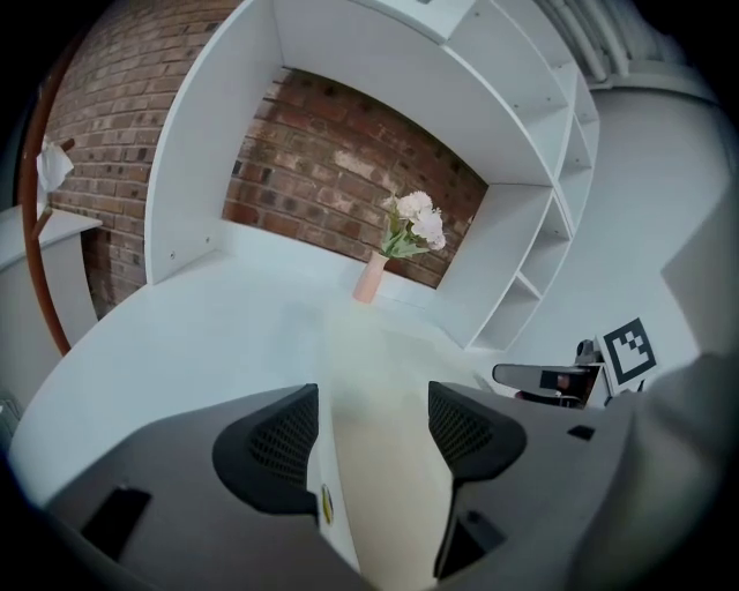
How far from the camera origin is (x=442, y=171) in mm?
486

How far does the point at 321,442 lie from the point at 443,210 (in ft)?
2.238

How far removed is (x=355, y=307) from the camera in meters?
0.412

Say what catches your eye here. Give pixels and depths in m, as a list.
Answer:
- rough red brick wall (312, 173): 0.407 m

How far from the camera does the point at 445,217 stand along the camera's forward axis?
1.871 ft

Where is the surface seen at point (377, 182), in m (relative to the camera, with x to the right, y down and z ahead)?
(0.016, -0.335, 0.463)

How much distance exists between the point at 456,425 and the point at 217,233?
54.4 cm

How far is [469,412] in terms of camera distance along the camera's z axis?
0.190ft

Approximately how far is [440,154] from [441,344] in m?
0.592

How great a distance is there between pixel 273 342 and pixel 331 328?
0.109 meters

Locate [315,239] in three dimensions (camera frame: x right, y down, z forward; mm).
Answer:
(-168, -171, 497)

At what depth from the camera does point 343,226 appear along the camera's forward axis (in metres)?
0.502

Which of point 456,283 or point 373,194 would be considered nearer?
point 373,194

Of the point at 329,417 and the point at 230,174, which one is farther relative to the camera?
the point at 230,174

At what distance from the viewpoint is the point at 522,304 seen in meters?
0.529

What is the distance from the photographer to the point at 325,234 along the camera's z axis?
0.499m

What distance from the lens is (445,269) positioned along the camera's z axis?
0.680 m
